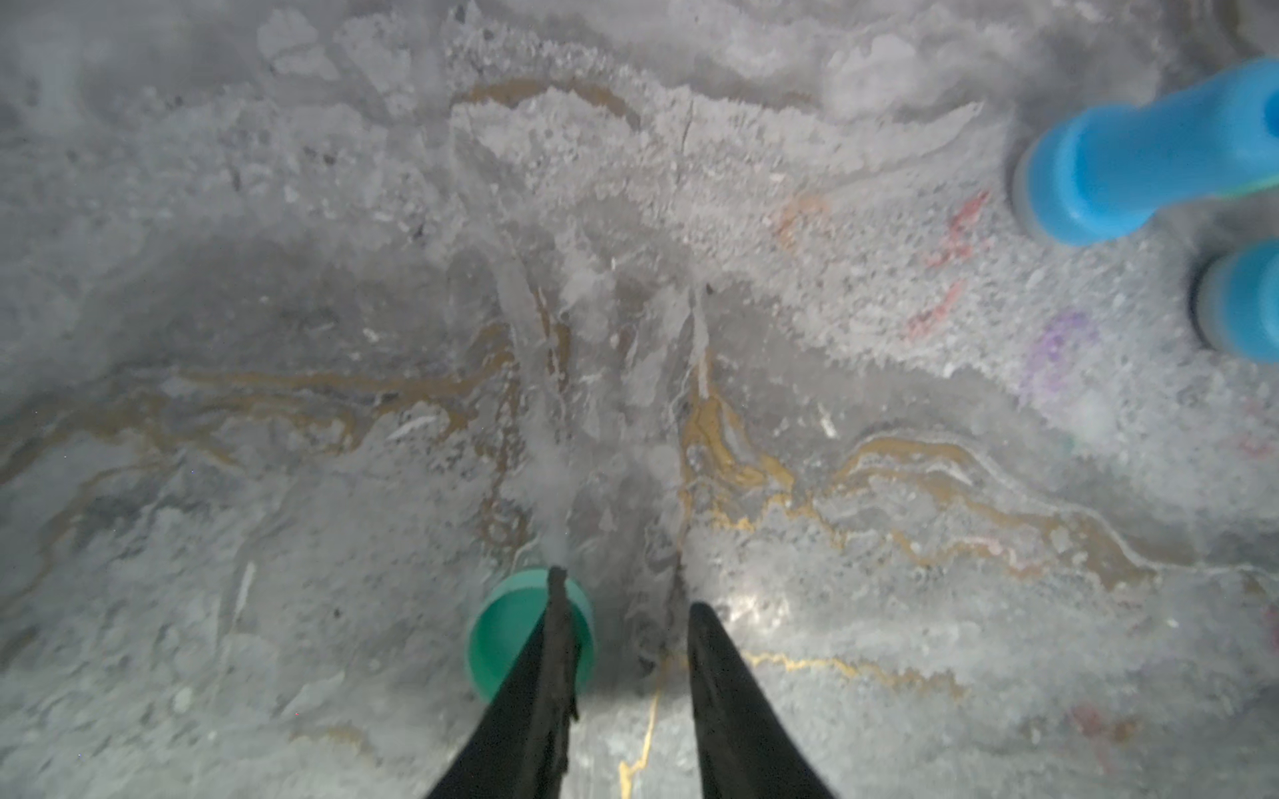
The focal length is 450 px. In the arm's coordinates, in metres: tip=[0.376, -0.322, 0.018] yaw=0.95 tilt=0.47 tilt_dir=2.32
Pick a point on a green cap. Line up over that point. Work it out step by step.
Green cap: at (508, 632)
Spot straight below the gripper: (628, 619)
Gap right in the picture ≈ -0.025 m
Gap up in the picture ≈ 0.001 m
Picture right, in the arm's axes = (cos(yaw), sin(yaw)) = (cos(0.95), sin(0.95)) = (0.582, 0.813)
Picture up, in the arm's axes = (-sin(yaw), cos(yaw)) = (-0.813, 0.582)
Move = gap right × picture right + gap up × picture up = -0.025 × (0.582, 0.813) + 0.001 × (-0.813, 0.582) = (-0.015, -0.020) m
Target = tip + move = (0.376, -0.322) + (-0.015, -0.020) = (0.361, -0.342) m
Distance to move = √((-0.015)² + (-0.020)²) = 0.025 m
Lined up already (within 0.02 m)? 0.025 ≥ 0.02, so no
